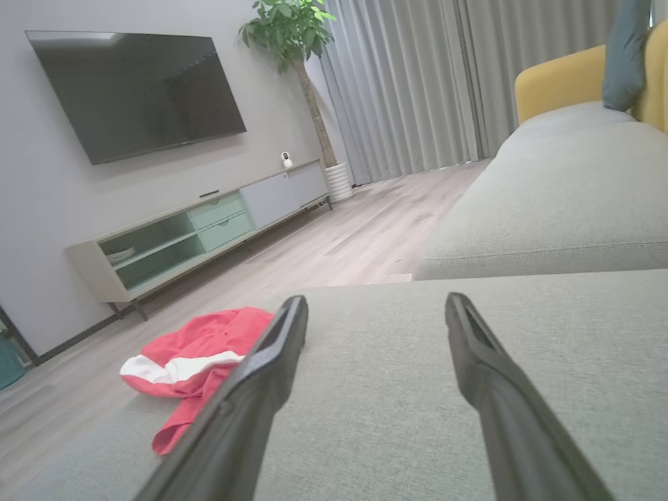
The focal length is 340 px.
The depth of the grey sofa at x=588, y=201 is 2 ft.
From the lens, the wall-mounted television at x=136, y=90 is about 8 ft away.
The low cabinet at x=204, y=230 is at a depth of 8 ft.
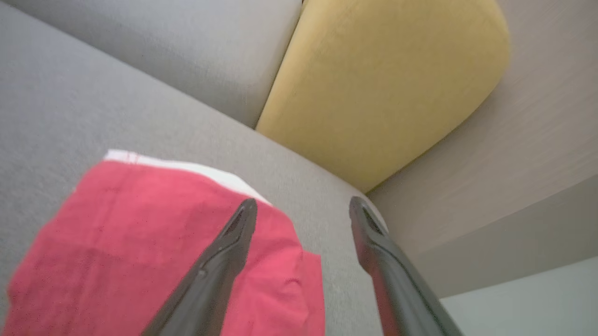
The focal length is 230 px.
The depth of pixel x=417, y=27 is 1 ft.
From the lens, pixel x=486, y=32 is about 1 ft away.
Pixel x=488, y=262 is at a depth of 1 ft.
